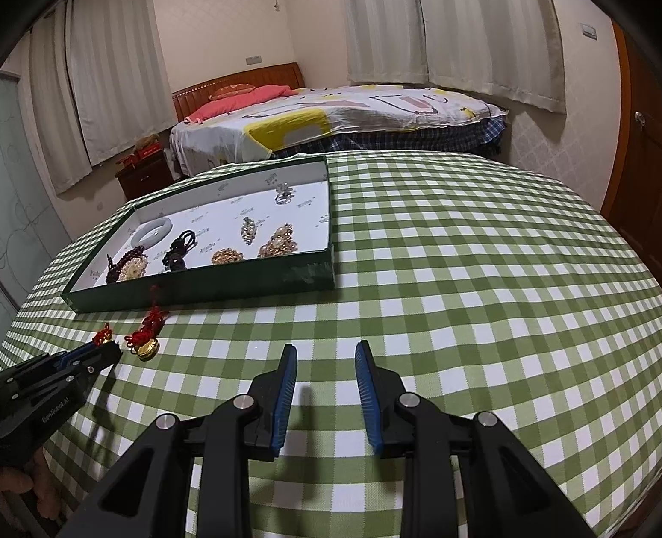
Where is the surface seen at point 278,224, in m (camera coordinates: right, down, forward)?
(-0.055, -0.046, 0.267)

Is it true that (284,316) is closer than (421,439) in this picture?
No

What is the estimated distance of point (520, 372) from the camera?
11.7cm

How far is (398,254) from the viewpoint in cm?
21.1

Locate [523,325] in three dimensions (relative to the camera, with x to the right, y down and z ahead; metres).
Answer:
(0.132, 0.036, 0.140)

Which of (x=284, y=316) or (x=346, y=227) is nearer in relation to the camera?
(x=284, y=316)

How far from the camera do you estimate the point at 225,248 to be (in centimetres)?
25.0

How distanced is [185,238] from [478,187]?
0.372 metres

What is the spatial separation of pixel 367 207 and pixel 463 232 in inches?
4.10

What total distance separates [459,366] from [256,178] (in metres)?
0.327

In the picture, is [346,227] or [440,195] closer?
[346,227]

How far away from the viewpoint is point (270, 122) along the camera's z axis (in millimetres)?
543

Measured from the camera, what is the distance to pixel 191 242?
26.1 cm

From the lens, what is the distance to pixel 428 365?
13.4 centimetres

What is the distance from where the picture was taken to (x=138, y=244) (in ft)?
0.913

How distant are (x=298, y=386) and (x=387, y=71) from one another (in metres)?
2.057

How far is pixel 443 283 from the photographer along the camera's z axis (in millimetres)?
180

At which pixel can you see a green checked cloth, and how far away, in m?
[461,260], 0.197 m
